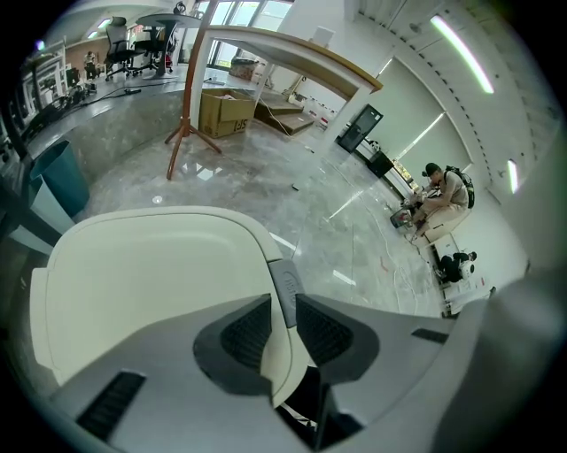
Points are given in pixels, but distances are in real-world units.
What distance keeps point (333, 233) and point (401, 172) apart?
3.629 m

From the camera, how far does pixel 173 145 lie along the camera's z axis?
649 mm

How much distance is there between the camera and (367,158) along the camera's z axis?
2.770 m

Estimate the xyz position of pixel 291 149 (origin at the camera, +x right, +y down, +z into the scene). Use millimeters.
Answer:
(93, -811, 1264)

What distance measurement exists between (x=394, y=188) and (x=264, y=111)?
3.640 m

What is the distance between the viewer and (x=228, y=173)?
0.728 metres

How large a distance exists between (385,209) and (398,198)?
1.802 metres

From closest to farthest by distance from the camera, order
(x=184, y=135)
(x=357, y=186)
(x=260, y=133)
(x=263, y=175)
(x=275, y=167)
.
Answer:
(x=184, y=135), (x=263, y=175), (x=275, y=167), (x=260, y=133), (x=357, y=186)

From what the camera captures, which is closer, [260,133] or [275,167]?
[275,167]

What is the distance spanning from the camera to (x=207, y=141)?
2.170 ft

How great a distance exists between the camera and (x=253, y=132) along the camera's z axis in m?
1.151

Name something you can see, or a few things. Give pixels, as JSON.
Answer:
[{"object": "lid", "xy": [151, 274]}]

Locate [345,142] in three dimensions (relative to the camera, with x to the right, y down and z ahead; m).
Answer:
(1.359, -1.864, 2.432)

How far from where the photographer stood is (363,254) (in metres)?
0.895

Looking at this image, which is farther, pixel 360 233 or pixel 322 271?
pixel 360 233

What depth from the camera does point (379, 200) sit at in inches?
69.21

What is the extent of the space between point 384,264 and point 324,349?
1236mm

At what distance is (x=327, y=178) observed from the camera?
126.7 centimetres
